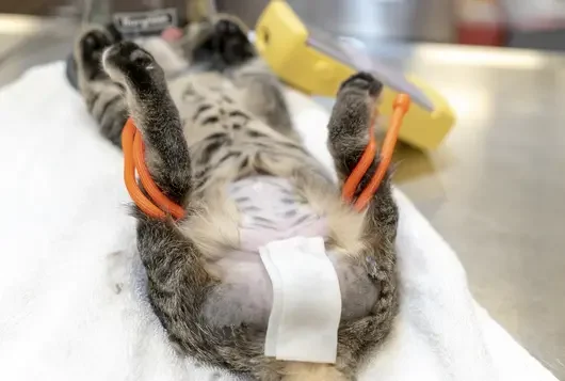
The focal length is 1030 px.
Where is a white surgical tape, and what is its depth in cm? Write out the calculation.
Location: (302, 301)
Edges: (296, 237), (307, 361)
Apparent span = √((307 − 296)² + (361 − 237)²) = 124 px
Physical span ≈ 6.5 cm
Depth = focal length × physical span / apparent span = 1030 × 6.5 / 124 = 54.0 cm
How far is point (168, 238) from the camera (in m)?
0.56
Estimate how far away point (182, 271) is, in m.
0.55
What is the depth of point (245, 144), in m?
0.68
